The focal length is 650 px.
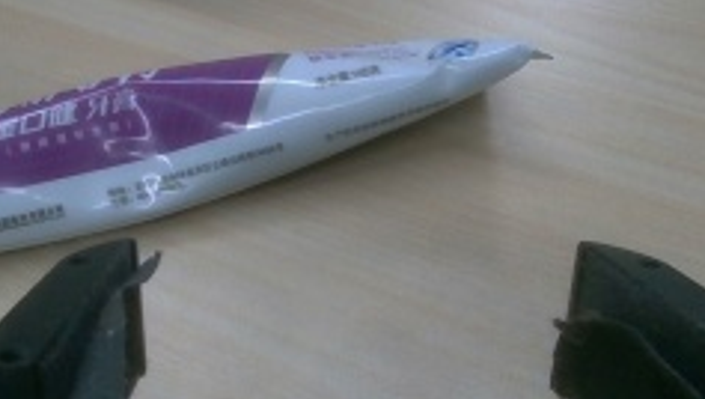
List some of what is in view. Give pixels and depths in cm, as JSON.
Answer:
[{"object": "tube", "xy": [111, 153], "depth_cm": 15.6}]

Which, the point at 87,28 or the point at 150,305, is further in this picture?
the point at 87,28

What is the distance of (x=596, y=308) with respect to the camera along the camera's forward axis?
9.4 cm

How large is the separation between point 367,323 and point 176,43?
0.398ft

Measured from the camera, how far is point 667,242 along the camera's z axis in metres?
0.167

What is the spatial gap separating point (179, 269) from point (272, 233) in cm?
2.6

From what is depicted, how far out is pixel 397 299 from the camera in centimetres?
15.7

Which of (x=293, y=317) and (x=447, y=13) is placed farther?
(x=447, y=13)

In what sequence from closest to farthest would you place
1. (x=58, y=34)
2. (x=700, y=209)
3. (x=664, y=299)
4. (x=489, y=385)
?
(x=664, y=299)
(x=489, y=385)
(x=700, y=209)
(x=58, y=34)

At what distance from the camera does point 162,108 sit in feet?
0.518

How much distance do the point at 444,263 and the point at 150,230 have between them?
78mm

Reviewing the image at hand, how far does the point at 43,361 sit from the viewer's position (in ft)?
0.202

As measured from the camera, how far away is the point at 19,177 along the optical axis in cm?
15.0

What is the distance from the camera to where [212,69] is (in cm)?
16.2

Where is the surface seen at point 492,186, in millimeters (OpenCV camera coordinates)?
(37, -3, 179)

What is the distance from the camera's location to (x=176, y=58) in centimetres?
21.3

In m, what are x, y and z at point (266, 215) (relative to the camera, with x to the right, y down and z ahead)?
(-0.023, 0.005, 0.173)

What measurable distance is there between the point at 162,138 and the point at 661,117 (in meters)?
0.140
